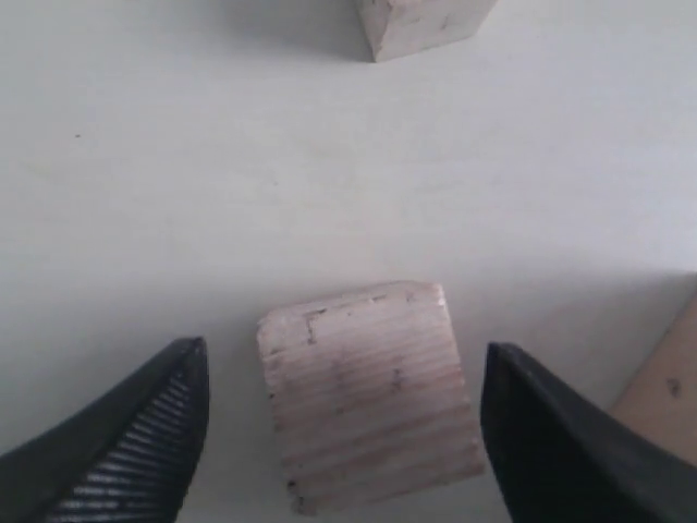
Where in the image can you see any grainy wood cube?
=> <371, 392>
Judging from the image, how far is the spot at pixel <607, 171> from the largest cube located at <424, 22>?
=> 8.7 centimetres
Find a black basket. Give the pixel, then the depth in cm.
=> This photo doesn't show any black basket.
